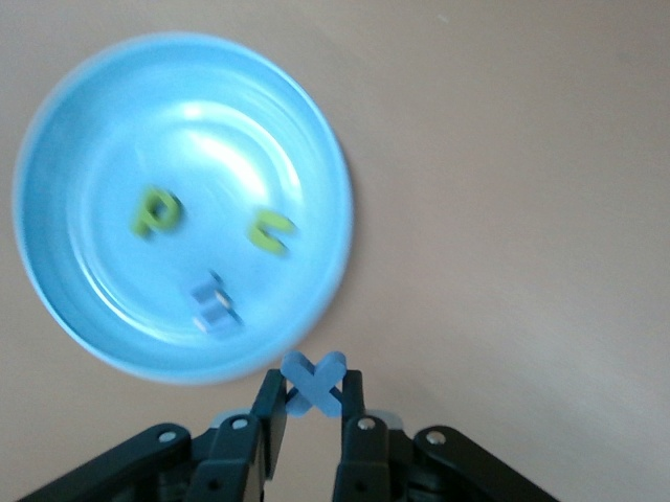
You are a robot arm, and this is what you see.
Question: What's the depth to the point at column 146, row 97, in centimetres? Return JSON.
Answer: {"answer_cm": 24.7}

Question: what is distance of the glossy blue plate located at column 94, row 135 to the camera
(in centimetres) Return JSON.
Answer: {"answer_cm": 25.0}

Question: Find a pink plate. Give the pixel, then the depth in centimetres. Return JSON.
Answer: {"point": null, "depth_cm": null}

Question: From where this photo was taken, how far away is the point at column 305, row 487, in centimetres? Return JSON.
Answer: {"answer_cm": 25.8}

